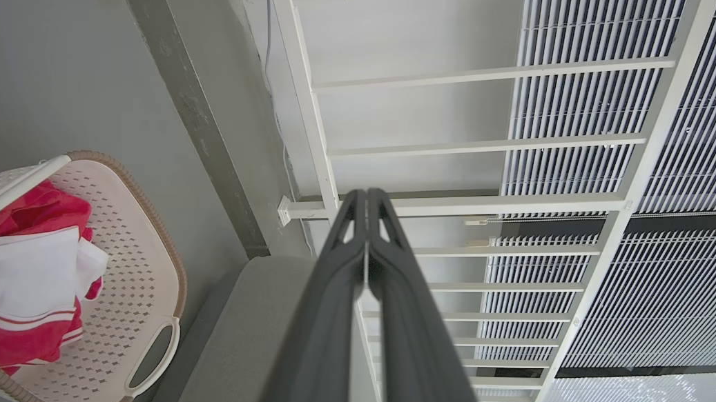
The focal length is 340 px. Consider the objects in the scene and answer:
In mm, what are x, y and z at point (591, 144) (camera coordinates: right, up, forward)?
(566, 138, 813)

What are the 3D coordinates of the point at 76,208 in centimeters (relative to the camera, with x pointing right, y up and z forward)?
(-34.5, -1.0, 40.2)

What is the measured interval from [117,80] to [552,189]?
3.439 ft

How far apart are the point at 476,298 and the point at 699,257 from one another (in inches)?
27.95

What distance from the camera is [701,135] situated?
2.788 ft

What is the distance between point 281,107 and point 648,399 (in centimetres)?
208.8

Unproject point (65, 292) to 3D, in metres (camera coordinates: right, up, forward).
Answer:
(-0.362, -0.115, 0.408)

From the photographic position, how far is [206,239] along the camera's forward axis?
790 millimetres

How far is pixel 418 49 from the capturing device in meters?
0.934

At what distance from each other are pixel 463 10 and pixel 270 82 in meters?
0.578

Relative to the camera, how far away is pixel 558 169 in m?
0.907

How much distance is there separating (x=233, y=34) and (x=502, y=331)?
54.44 inches

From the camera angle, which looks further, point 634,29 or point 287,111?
point 287,111

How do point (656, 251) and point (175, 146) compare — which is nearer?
point (175, 146)

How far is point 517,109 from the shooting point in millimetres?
802

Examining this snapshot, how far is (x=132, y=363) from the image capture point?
44.1 centimetres

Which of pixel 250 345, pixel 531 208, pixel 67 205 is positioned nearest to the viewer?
pixel 67 205

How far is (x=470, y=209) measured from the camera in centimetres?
98.5

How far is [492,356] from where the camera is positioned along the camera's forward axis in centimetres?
146.2

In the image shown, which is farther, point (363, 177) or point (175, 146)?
point (363, 177)

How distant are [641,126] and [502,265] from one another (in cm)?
56.6

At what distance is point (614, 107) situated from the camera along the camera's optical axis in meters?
0.772

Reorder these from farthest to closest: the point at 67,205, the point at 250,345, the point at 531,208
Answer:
the point at 531,208 > the point at 250,345 > the point at 67,205
